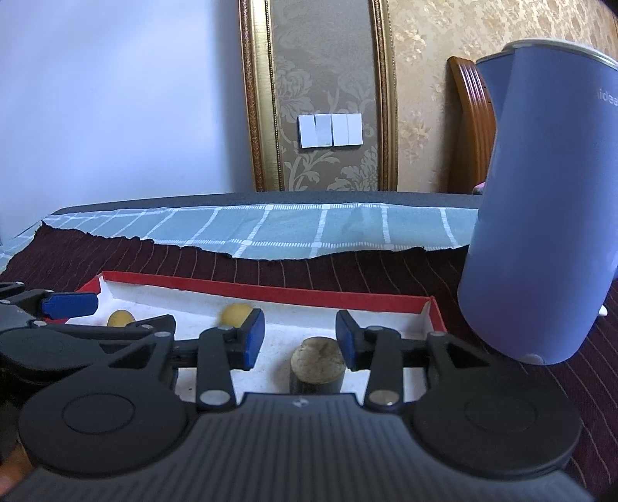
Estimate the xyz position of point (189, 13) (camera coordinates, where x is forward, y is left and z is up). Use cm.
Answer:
(59.7, 33.1, 69.0)

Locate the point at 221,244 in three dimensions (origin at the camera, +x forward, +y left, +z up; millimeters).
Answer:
(378, 107, 2)

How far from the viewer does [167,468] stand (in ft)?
0.111

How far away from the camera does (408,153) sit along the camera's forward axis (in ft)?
2.747

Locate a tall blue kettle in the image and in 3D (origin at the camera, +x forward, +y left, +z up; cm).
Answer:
(541, 216), at (13.7, -15.5, 1.9)

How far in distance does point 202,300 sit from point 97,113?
880 millimetres

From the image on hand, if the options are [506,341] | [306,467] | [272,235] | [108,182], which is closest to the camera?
[306,467]

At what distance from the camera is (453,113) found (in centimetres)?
78.7

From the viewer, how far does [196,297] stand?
23.6cm

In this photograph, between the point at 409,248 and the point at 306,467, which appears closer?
the point at 306,467

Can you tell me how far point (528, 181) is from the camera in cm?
14.1

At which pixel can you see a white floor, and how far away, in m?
[281,347], 0.206 m

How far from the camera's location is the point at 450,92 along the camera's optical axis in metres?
0.756

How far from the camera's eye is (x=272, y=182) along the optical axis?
2.506 feet

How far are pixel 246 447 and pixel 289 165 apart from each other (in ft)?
2.509

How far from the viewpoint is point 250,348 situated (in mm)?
96

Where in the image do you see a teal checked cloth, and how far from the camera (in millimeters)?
[309, 232], 390 millimeters

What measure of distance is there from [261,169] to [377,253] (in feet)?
1.712

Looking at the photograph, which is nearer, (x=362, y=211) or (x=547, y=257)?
(x=547, y=257)

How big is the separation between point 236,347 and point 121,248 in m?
0.377
